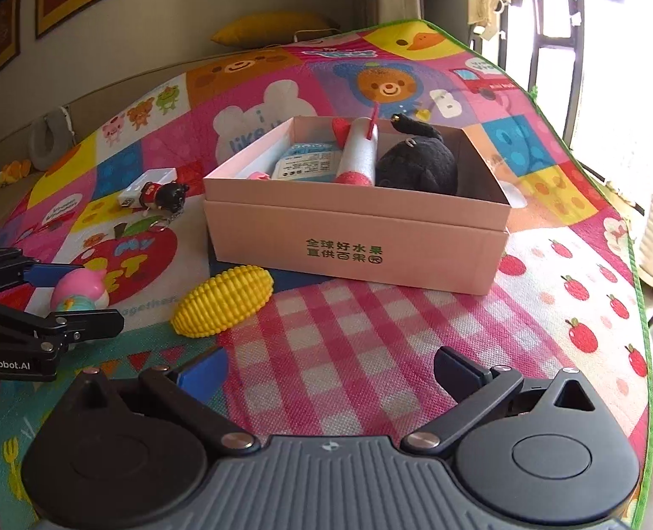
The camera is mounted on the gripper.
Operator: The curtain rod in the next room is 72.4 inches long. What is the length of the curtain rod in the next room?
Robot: 72.4 inches
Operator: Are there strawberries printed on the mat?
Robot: Yes, the mat has red strawberries printed on its right side.
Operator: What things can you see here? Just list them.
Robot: Pink box, yellow bumpy toy, black plush, blue and white packet, small doll, pink ball-like toy, cartoon mat, yellow cushion, black grippers
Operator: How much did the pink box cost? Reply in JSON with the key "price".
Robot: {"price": "can't tell from the photo"}
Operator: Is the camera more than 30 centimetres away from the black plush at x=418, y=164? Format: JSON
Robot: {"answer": false}
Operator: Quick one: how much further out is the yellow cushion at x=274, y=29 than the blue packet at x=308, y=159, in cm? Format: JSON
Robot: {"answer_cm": 53.3}
